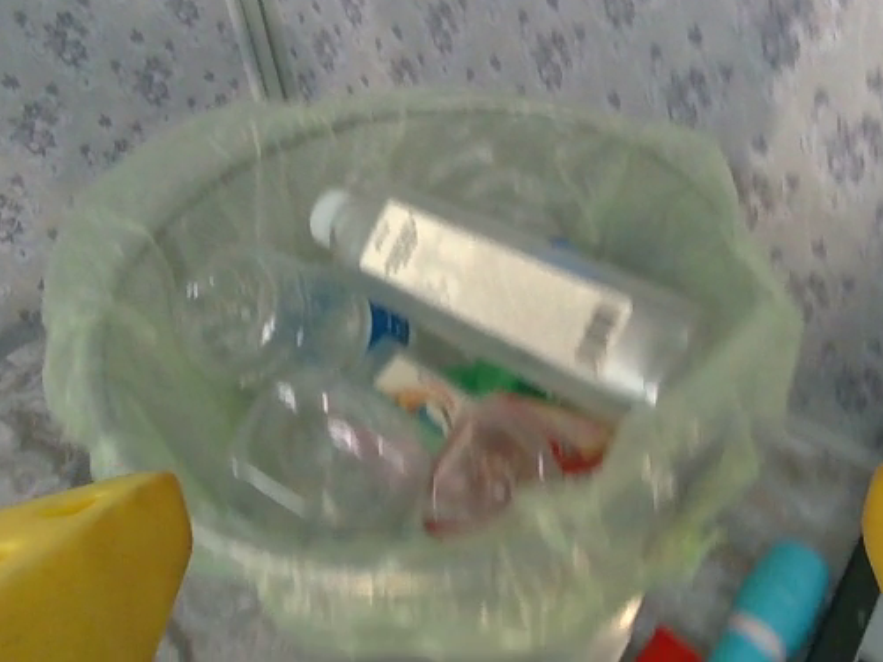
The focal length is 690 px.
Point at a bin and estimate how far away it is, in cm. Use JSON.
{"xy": [543, 583], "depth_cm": 17.8}
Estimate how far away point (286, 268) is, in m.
0.32
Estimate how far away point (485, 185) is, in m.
0.40
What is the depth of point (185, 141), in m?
0.32
